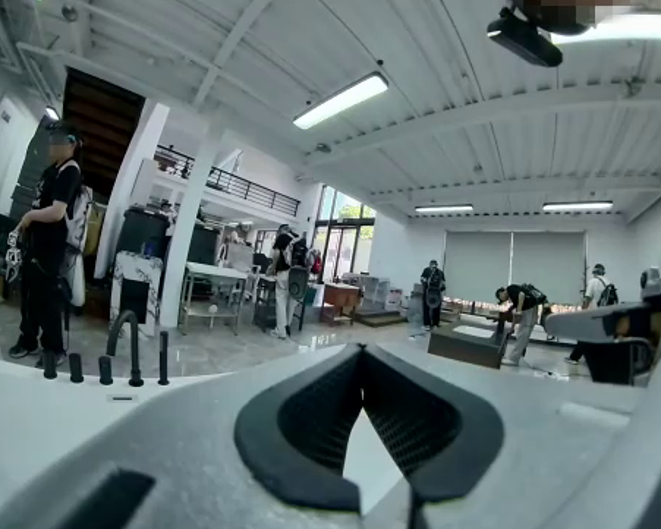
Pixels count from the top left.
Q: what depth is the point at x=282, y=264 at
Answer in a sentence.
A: I'd say 3.18 meters.
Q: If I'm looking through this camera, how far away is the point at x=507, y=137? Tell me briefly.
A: Looks like 1.87 meters.
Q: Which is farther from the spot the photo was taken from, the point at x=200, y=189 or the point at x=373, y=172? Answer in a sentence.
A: The more distant is the point at x=373, y=172.
